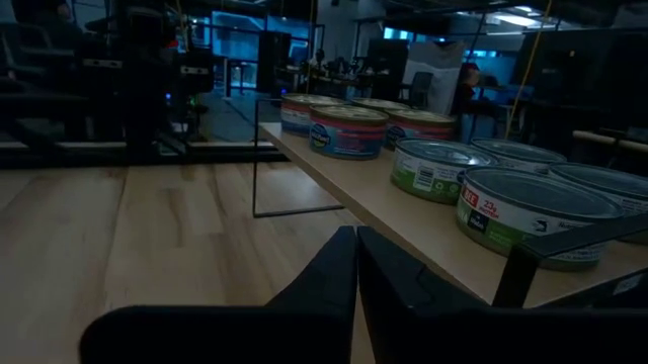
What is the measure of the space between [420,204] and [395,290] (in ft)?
0.585

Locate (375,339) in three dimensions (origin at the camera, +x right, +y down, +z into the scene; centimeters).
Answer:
(1.2, 3.9, 8.2)

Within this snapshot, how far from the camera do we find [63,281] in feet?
1.078

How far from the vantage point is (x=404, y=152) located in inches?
10.22

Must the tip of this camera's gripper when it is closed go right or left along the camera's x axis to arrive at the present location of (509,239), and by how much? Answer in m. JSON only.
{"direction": "right", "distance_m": 0.088}

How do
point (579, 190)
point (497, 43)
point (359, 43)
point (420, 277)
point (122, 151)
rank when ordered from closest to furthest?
point (420, 277), point (579, 190), point (122, 151), point (497, 43), point (359, 43)

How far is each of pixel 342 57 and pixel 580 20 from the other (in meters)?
2.511

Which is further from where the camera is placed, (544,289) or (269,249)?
(269,249)

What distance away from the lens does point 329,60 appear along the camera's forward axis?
4272 mm

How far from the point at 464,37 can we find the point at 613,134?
261.0 centimetres

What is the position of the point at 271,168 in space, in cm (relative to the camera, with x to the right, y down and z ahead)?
(-12.0, -3.6, 73.1)

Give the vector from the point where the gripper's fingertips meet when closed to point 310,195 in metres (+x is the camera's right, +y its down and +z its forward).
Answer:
(-0.039, 0.002, 0.501)

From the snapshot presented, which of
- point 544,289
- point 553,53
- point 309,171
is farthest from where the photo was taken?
point 553,53

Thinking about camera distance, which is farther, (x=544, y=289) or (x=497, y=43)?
(x=497, y=43)

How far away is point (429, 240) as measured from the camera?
18.4 centimetres

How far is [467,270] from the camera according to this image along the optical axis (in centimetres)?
15.9

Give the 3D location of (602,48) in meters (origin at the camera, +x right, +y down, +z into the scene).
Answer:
(1.993, -0.984, 2.342)

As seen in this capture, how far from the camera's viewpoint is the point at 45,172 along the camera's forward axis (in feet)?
1.886

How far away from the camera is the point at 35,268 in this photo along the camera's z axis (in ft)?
1.121

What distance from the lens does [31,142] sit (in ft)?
1.946

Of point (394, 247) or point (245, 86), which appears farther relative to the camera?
point (245, 86)

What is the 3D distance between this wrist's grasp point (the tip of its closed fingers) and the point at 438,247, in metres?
0.087

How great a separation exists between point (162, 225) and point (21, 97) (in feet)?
2.544

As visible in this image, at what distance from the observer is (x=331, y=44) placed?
4.257 m

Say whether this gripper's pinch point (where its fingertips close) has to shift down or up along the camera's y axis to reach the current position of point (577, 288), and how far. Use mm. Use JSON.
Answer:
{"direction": "down", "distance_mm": 30}

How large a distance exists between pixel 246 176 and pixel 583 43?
9.592 ft

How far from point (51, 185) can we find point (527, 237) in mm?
660
